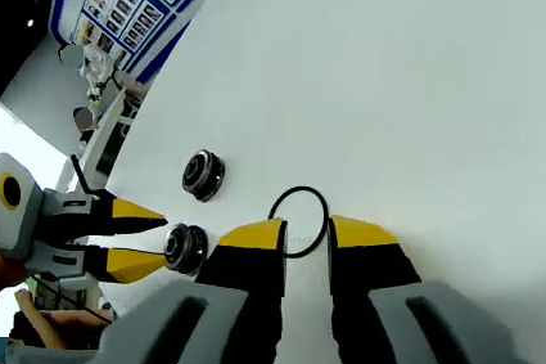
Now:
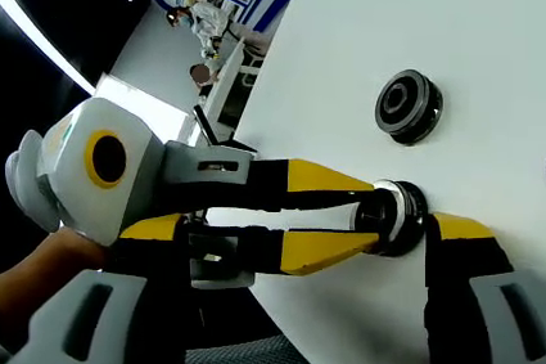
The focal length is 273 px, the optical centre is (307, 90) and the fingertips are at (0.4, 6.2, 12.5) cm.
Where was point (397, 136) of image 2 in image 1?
[194, 195]
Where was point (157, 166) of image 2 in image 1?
[38, 205]
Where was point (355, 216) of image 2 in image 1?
[167, 245]
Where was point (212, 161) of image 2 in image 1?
[71, 201]
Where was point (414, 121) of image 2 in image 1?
[200, 185]
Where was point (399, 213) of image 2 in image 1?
[185, 246]
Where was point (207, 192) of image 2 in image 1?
[68, 220]
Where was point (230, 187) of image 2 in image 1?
[81, 216]
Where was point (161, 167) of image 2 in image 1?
[41, 206]
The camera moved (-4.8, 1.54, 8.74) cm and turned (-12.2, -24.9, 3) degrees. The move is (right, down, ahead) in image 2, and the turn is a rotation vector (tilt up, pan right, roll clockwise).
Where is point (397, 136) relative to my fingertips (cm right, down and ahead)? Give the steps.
In image 1: (194, 195)
Lens distortion: too large to triangulate
Depth ≈ 15.8 cm
Right of the camera ≈ 5.5 cm
Down from the camera ≈ 2.8 cm
From the fingertips = (right, down, depth) − fingertips = (5.5, 2.8, 15.8) − (0.4, 6.2, 12.5) = (5.1, -3.4, 3.3) cm
Between the fingers? no
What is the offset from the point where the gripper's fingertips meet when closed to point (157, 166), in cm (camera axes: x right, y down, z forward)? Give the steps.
In image 1: (38, 205)
Lens distortion: too large to triangulate
Depth ≈ 14.0 cm
Right of the camera ≈ -8.9 cm
Down from the camera ≈ 4.5 cm
From the fingertips = (right, down, depth) − fingertips = (-8.9, 4.5, 14.0) − (0.4, 6.2, 12.5) = (-9.3, -1.7, 1.5) cm
Between the fingers? no
